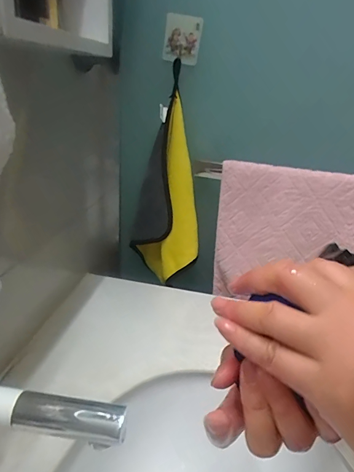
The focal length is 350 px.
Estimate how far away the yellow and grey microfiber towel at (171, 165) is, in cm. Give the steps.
Endpoints: (174, 60), (174, 275)
True span ≈ 40.3 cm
Span in pixels = 275 − 60 = 215 px
Depth = focal length × true span ÷ span in pixels = 350 × 40.3 ÷ 215 = 65.6 cm
